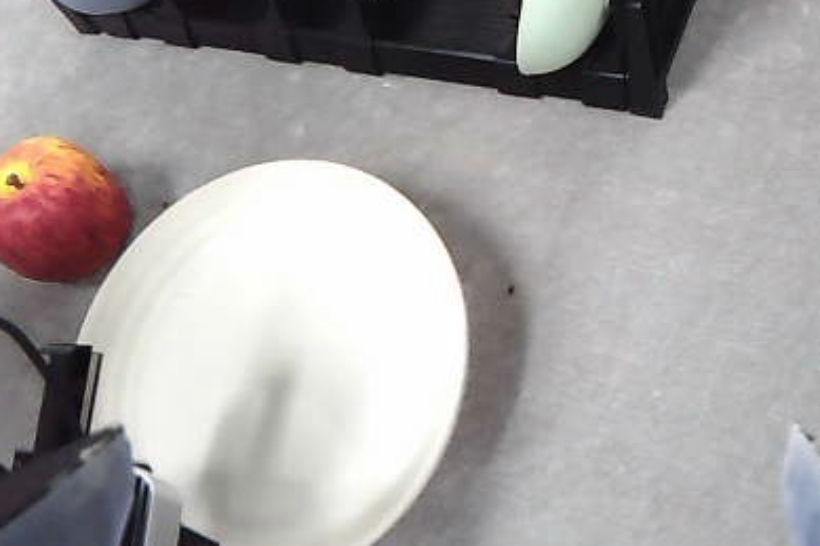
Q1. With respect to the apple, does a rightward slide of the gripper in the camera image move it away from it or toward it?
A1. away from it

Q2. Poking the apple so it moves toward the image's vertical centre line: left or right side?
A2. left

